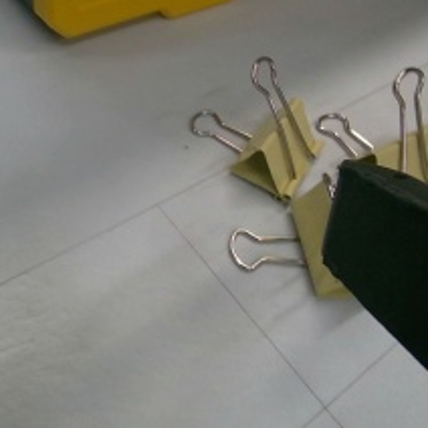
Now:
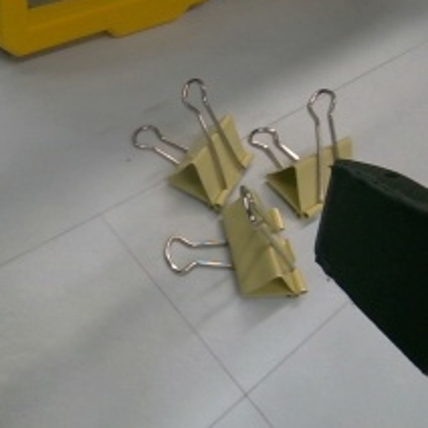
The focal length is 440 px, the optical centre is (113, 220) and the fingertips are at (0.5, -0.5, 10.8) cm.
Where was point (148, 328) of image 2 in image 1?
[213, 329]
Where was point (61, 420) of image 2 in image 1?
out of view
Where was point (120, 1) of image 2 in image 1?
out of view
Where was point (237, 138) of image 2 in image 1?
[306, 124]
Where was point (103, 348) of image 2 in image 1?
[165, 349]
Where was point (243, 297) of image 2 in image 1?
[318, 298]
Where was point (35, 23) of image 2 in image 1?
[87, 1]
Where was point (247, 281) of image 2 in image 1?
[322, 280]
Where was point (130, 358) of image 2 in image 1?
[194, 361]
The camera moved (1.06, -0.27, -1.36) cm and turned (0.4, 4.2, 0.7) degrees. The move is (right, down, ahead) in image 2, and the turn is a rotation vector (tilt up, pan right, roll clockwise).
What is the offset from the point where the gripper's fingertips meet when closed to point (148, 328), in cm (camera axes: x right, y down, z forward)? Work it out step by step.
Same point in image 1: (213, 329)
Lens distortion: small
With the camera's turn undone = (213, 329) rotated by (-0.4, -4.2, -0.7) degrees = (181, 330)
Parallax in x = 181 − 148 = 33 px
Pixels from centre = 181 − 113 = 68 px
Depth = (focal length × move right − pixels from centre × move ahead) / parallax = (440 × 1.06 − 68 × (-1.36)) / 33 = (466.4 − (-92.48)) / 33 = 558.88 / 33 = 16.9 cm
Right of the camera = (x − centre x) × depth / focal length = (148 − 113) × 16.9 / 440 = 1.3 cm
Down from the camera = (y − centre y) × depth / focal length = (328 − 220) × 16.9 / 440 = 4.1 cm
From the fingertips = (right, down, depth) − fingertips = (1.3, 4.1, 16.9) − (0.5, -0.5, 10.8) = (0.8, 4.6, 6.1) cm
Between the fingers? no
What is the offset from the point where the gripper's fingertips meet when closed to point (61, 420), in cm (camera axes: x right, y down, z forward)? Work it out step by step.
Same point in image 1: out of view, so can't triangulate
Depth ≈ 14.5 cm
Right of the camera = (x − centre x) × depth / focal length = (61 − 113) × 14.5 / 440 = -1.7 cm
Down from the camera = (y − centre y) × depth / focal length = (420 − 220) × 14.5 / 440 = 6.6 cm
From the fingertips = (right, down, depth) − fingertips = (-1.7, 6.6, 14.5) − (0.5, -0.5, 10.8) = (-2.2, 7.1, 3.7) cm
Between the fingers? no
